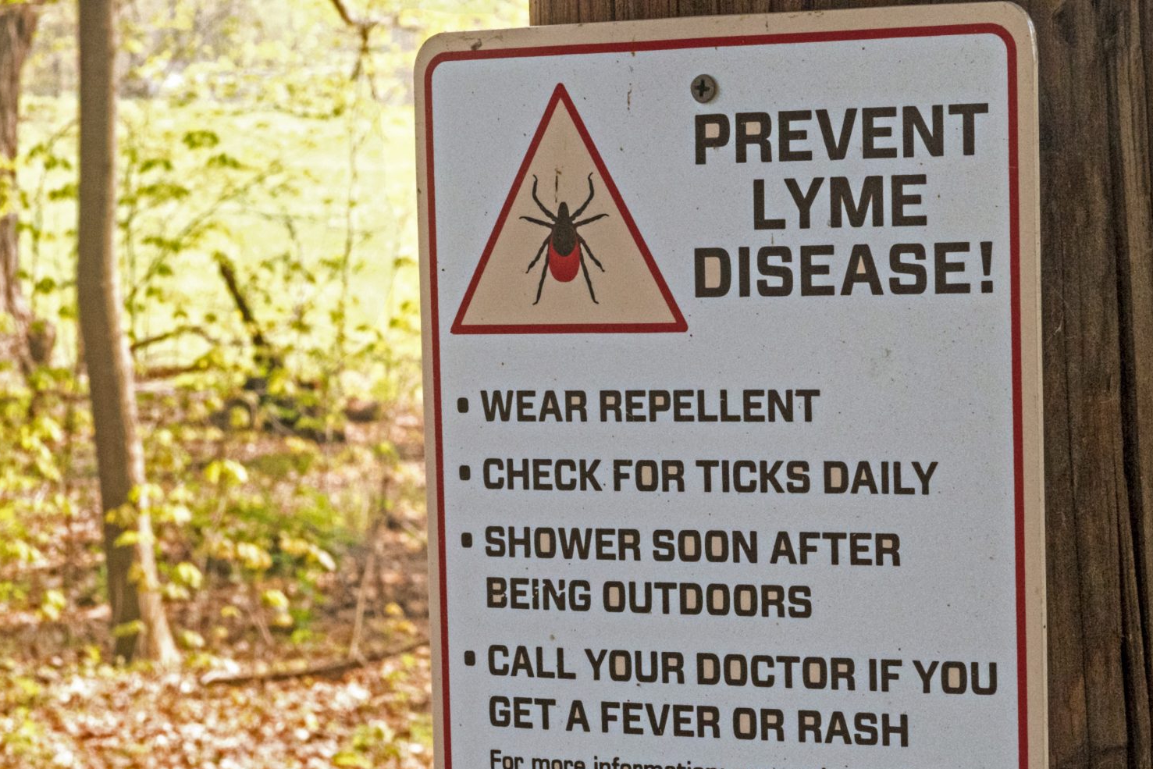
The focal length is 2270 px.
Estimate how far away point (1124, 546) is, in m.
1.085
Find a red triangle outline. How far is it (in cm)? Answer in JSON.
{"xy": [621, 211], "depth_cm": 113.4}
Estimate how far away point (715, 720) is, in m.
1.137
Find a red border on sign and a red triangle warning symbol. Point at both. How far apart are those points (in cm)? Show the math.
Red border on sign: at (1016, 485), depth ≈ 108.3 cm
Red triangle warning symbol: at (565, 246), depth ≈ 114.2 cm
Gap across the image ≈ 24.4 cm
Depth gap = 114.2 − 108.3 = 5.9 cm
Straight-line distance = √(gap across the image² + depth gap²) = √(24.4² + 5.9²) = 25.1 cm
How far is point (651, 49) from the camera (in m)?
1.126
